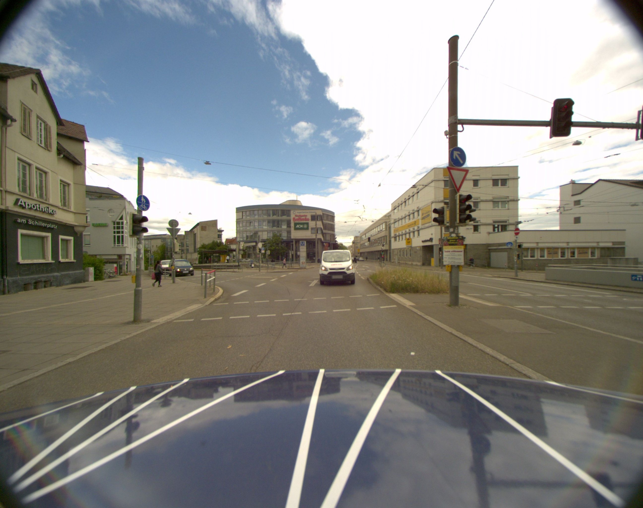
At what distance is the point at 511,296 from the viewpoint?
30.1ft

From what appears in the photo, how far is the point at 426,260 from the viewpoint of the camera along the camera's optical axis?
3886 cm

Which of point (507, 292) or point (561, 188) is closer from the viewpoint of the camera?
point (507, 292)

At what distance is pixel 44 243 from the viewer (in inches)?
543

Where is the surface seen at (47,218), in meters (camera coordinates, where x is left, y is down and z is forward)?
(16.56, -2.29, 13.56)

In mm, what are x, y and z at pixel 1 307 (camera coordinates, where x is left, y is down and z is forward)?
(12326, 1969, 8658)

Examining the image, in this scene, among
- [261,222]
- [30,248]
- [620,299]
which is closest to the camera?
[620,299]

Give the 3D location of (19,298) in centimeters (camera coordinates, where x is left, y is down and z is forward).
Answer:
(1436, 200, 1070)

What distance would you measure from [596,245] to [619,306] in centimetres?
3587

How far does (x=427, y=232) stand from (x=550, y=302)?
1213 inches

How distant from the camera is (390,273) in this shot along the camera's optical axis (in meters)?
10.3

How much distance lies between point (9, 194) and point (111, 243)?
74.3ft

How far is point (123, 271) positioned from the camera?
33.3 meters

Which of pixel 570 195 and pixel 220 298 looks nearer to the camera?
pixel 220 298

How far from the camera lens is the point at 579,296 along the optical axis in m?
9.32

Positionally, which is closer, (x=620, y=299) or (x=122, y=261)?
(x=620, y=299)

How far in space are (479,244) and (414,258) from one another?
10.9 m

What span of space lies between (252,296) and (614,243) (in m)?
47.8

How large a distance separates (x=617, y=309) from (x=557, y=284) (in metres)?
8.17

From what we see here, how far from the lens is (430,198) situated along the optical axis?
1411 inches

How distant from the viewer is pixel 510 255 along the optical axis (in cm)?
3000

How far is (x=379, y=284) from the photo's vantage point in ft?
34.4

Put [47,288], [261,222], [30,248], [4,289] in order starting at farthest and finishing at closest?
[261,222] → [47,288] → [30,248] → [4,289]
